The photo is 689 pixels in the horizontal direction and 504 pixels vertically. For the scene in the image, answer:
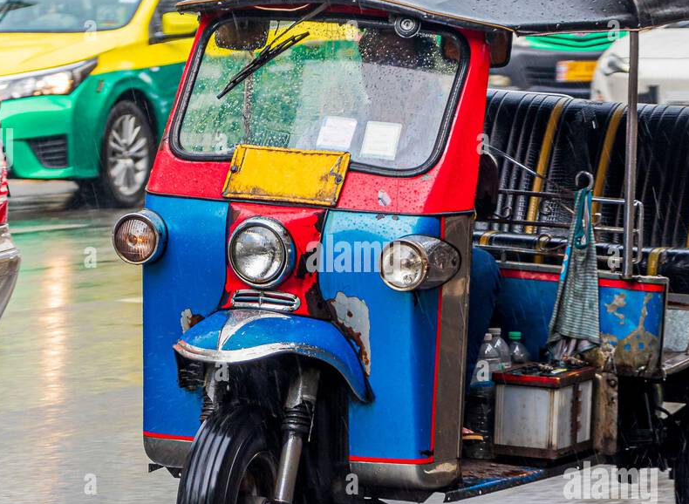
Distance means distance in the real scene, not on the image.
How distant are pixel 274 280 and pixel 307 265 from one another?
11 centimetres

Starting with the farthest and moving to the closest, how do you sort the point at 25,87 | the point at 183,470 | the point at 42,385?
the point at 25,87 > the point at 42,385 > the point at 183,470

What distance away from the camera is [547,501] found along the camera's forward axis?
736 cm

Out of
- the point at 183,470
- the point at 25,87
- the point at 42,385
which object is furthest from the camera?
the point at 25,87

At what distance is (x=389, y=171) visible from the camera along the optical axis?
5.91m

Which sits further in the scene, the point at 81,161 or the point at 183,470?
the point at 81,161

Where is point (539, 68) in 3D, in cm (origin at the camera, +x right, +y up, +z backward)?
(180, 170, -1876)

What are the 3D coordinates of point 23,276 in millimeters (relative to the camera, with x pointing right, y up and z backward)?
(-1905, -147, -12000)

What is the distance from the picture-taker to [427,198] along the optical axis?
19.1 ft

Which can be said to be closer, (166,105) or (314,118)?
(314,118)

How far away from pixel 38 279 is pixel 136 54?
359 centimetres

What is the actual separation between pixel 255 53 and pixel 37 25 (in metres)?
9.36

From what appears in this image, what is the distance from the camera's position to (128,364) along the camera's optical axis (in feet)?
31.6

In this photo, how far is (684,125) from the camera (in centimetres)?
752

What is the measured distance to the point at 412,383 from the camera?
5.80m

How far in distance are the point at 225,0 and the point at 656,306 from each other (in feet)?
5.35

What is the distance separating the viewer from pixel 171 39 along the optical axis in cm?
1549

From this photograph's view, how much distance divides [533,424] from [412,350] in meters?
0.57

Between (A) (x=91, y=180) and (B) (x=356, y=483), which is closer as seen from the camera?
(B) (x=356, y=483)

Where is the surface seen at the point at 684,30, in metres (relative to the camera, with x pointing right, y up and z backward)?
(2.64, 1.73, -15.77)

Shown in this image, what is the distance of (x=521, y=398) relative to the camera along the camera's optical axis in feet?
20.2

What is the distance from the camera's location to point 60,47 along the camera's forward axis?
14814 mm

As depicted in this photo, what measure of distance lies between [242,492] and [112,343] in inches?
173
